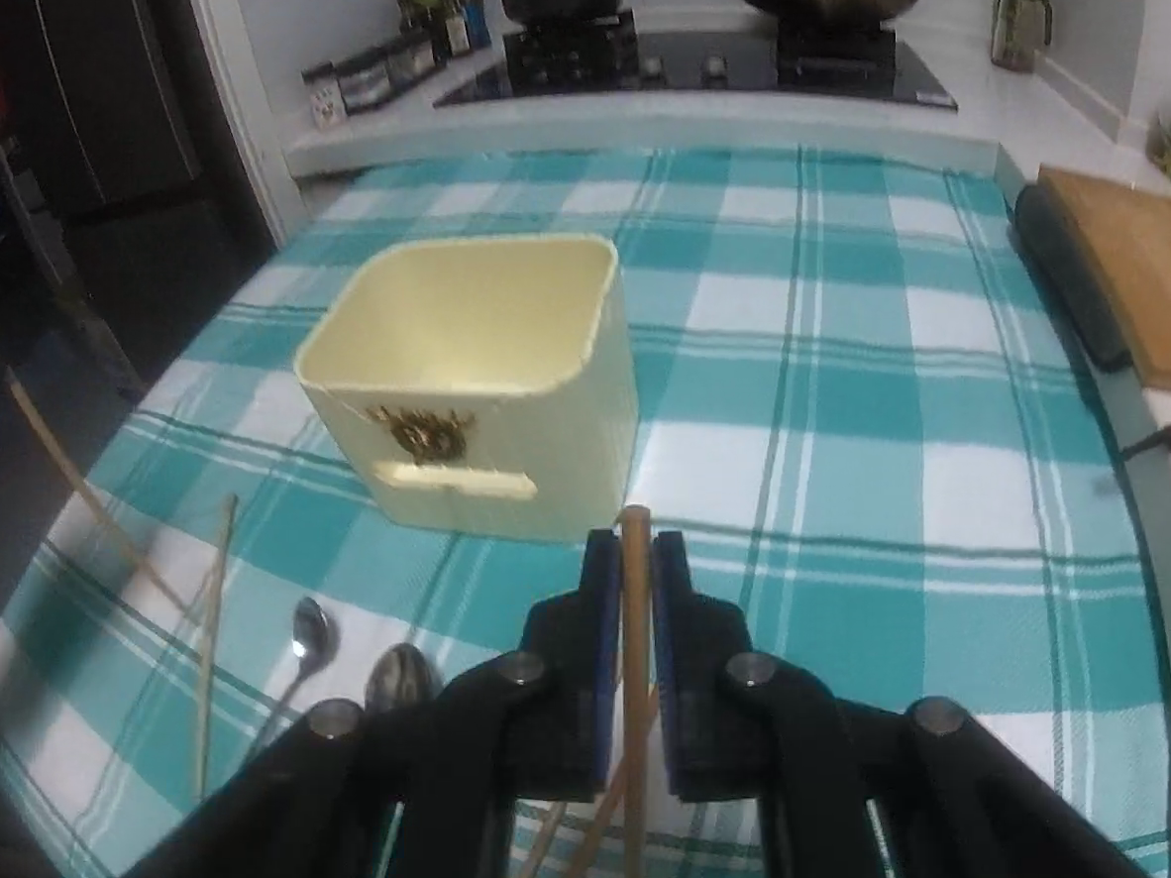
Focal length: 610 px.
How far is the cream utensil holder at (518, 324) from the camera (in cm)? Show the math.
True size ≈ 17.7 cm
Edges: (459, 238), (472, 532)
Size in pixels = √((472 − 459)² + (532 − 238)²) = 294 px
Depth = focal length × true size / size in pixels = 610 × 17.7 / 294 = 36.7 cm
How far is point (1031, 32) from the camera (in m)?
0.773
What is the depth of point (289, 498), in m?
0.383
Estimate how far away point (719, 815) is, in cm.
22.3
